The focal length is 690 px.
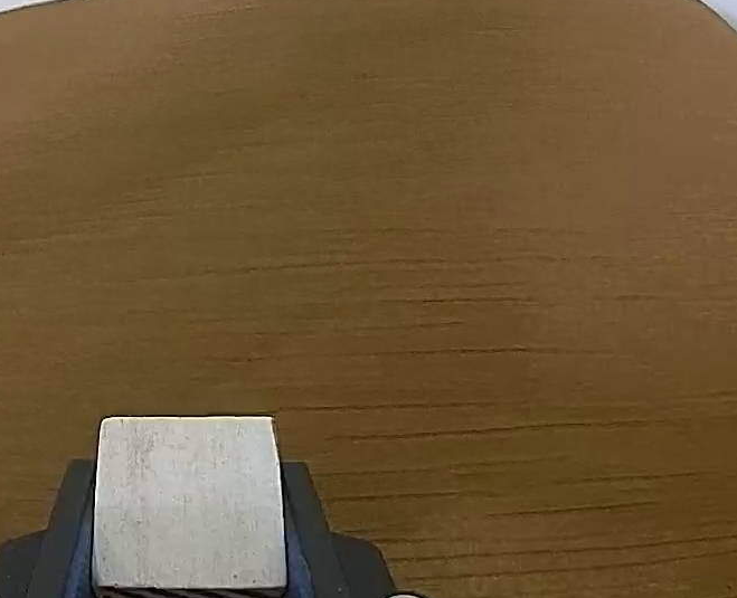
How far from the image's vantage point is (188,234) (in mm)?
202

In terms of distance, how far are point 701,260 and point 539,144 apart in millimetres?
73

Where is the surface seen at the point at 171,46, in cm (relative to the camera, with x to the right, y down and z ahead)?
(-8.6, -11.7, 29.1)

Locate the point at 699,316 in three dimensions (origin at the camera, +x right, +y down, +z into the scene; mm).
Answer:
(100, 5, 189)

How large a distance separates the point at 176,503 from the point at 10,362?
0.096 metres

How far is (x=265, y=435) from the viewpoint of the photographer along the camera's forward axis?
4.30 inches

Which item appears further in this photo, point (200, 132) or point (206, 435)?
point (200, 132)

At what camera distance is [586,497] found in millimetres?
149

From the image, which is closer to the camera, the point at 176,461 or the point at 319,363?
the point at 176,461

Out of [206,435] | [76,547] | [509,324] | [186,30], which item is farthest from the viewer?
[186,30]

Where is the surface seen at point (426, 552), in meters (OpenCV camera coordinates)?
(0.014, 0.053, 0.140)

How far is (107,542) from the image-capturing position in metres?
0.092

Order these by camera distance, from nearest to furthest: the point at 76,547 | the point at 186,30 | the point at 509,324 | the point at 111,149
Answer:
the point at 76,547 → the point at 509,324 → the point at 111,149 → the point at 186,30

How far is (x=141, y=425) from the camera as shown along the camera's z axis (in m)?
0.106

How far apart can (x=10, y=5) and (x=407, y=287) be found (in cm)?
33.7

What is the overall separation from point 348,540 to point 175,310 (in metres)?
0.104

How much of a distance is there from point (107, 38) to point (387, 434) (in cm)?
24.9

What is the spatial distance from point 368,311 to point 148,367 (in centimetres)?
6.0

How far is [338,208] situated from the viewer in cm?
21.3

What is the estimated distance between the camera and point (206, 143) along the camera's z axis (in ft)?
0.769

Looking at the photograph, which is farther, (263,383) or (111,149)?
(111,149)

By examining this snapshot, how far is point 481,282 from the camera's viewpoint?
0.195 metres

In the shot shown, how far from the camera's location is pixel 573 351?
0.588ft
